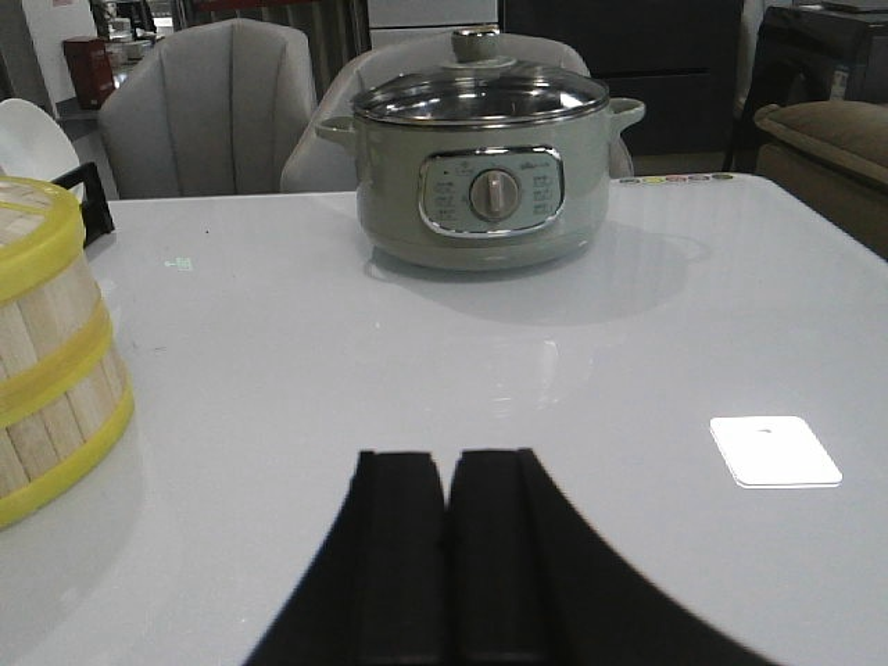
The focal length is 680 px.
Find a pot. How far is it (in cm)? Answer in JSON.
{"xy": [479, 151], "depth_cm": 54.0}
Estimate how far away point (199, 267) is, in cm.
67.2
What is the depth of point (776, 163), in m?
1.54
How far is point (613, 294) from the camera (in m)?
0.57
